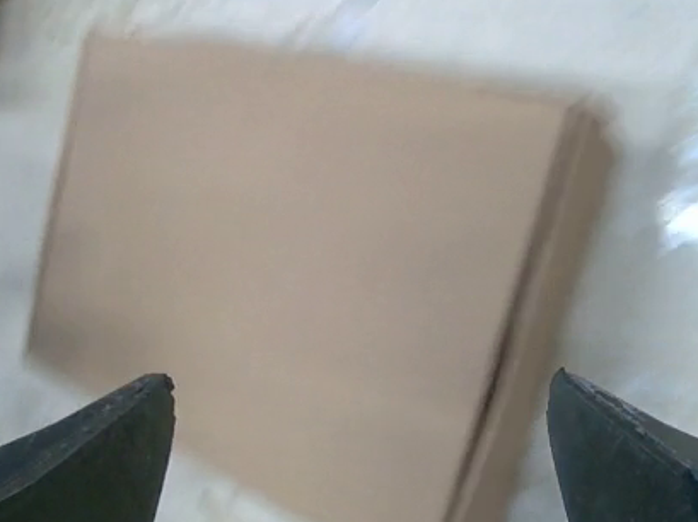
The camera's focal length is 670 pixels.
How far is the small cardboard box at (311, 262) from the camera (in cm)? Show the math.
Actual size: about 17.7 cm
Endpoints: (258, 490), (358, 63)
Apparent size = sqrt((358 - 258)^2 + (490 - 63)^2) = 439 px
Distance = focal length * actual size / apparent size = 670 * 17.7 / 439 = 27.0 cm
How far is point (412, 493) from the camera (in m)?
0.245
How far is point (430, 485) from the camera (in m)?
0.242
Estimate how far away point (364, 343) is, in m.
0.256
